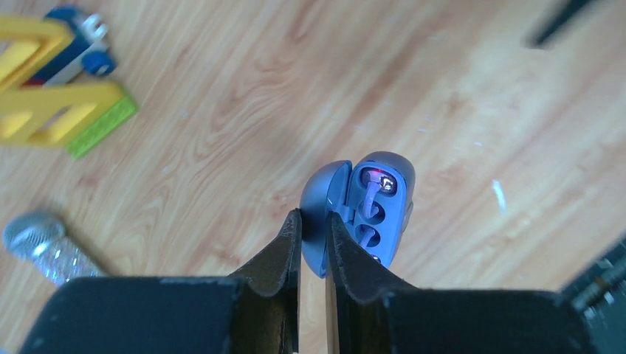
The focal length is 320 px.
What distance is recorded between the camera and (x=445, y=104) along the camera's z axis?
297mm

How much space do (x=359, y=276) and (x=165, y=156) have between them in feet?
1.055

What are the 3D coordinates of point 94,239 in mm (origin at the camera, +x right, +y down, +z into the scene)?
(-266, 70, 375)

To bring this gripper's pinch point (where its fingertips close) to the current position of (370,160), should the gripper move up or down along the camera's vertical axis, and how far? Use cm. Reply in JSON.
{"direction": "up", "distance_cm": 2.6}

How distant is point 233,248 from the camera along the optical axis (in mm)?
354

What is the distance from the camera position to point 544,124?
0.289 meters

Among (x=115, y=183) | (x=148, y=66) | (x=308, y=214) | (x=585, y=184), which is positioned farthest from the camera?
(x=115, y=183)

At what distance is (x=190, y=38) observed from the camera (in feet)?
1.030

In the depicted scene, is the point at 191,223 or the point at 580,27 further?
the point at 191,223

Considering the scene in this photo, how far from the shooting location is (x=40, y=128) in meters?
0.311

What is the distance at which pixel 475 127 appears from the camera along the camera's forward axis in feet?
0.975

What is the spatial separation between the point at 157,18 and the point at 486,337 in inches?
14.85

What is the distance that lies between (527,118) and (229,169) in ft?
0.960

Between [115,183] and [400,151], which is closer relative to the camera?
[400,151]

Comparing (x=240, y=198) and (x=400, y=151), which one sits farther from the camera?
(x=240, y=198)

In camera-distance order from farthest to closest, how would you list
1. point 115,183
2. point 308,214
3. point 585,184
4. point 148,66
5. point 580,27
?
point 115,183 → point 148,66 → point 585,184 → point 580,27 → point 308,214

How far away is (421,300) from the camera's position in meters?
0.033

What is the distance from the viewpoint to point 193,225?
1.163ft

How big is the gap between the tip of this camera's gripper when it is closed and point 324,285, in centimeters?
22.4

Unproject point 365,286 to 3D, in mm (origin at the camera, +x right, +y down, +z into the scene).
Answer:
(10, 23, 70)

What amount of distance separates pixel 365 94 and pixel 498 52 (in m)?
0.123

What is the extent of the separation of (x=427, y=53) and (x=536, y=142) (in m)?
0.130

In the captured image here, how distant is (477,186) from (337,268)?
26.9 cm

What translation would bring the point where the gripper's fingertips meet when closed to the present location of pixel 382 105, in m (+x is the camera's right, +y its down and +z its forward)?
(0.062, -0.088, 0.155)

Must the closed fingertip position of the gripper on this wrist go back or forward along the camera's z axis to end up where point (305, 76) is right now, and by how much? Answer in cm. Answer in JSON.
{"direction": "forward", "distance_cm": 15.8}

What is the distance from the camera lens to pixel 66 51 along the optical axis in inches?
11.47

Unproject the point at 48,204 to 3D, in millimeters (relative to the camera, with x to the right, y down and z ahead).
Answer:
(-320, 29, 373)
